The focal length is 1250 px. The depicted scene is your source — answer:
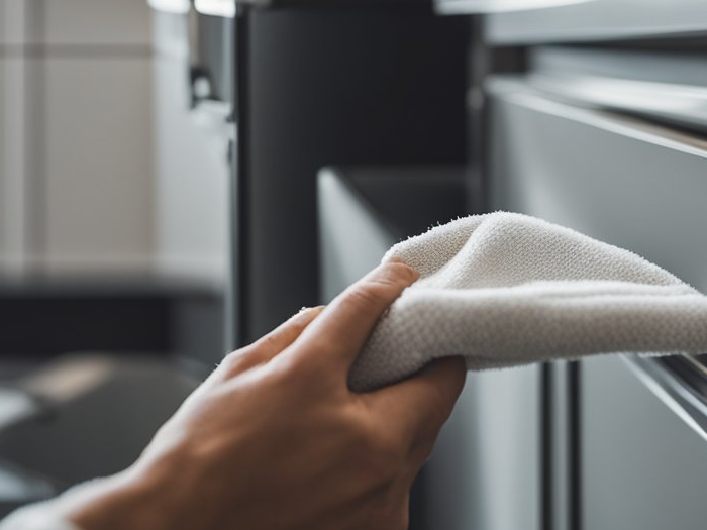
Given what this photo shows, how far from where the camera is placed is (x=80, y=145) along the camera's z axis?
2.66 metres

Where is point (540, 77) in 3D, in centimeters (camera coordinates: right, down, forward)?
(11, -11, 73)

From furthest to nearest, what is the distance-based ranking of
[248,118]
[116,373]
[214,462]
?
1. [116,373]
2. [248,118]
3. [214,462]

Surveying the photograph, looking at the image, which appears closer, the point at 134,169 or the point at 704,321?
the point at 704,321

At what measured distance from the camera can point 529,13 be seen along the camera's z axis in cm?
69

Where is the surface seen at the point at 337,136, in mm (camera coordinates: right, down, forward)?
(-11, -89, 869)

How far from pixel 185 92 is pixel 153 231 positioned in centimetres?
162

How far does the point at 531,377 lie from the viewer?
1.84ft

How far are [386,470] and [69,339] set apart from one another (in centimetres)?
245

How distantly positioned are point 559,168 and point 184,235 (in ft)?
5.74

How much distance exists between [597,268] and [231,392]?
0.41 feet

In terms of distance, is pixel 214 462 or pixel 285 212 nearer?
pixel 214 462

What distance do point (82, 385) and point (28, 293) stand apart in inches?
51.2

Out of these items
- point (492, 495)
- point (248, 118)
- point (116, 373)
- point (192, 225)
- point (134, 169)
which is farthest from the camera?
point (134, 169)

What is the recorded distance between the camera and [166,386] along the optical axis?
1295 millimetres

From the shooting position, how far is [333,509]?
0.34 metres

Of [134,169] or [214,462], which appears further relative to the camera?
[134,169]

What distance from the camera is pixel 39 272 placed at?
2682 mm

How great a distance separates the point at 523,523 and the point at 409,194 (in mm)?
330

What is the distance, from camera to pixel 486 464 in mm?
642

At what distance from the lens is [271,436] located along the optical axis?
334mm

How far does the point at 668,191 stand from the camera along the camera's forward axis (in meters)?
0.44

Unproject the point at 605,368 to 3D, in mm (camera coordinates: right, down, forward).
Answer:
(98, 41, 486)
